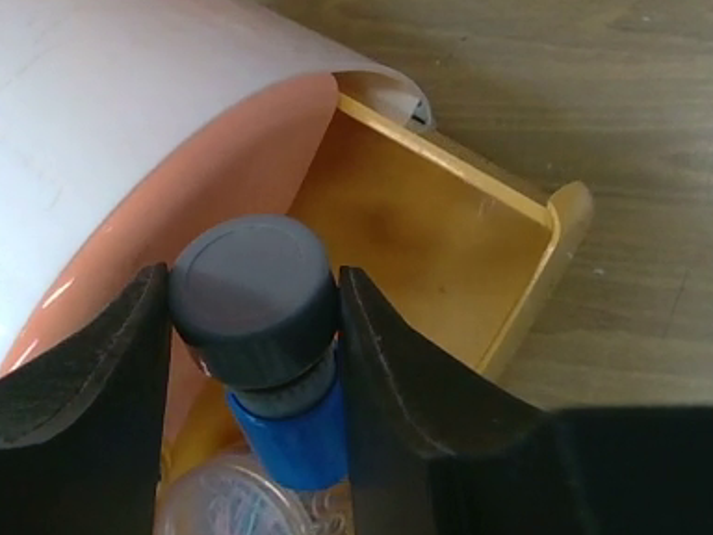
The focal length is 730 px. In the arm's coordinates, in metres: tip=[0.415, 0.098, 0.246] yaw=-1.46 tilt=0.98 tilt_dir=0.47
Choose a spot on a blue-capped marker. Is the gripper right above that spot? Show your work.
Blue-capped marker: at (253, 294)
Where the gripper would land: (255, 284)
Error right in the image ≈ 0.009 m
Error up in the image ≈ 0.000 m
Image right, in the arm's axes = (cos(yaw), sin(yaw)) = (cos(-1.46), sin(-1.46)) = (0.111, -0.994)
Image up, in the arm's axes = (-sin(yaw), cos(yaw)) = (0.994, 0.111)
Move = error right × image right + error up × image up = 0.009 × (0.111, -0.994) + 0.000 × (0.994, 0.111) = (0.001, -0.009) m
Target = tip + move = (0.415, 0.098) + (0.001, -0.009) = (0.416, 0.089) m
Length of the move = √(0.001² + (-0.009)²) = 0.009 m
Lined up (within 0.02 m)? 0.009 < 0.02, so yes
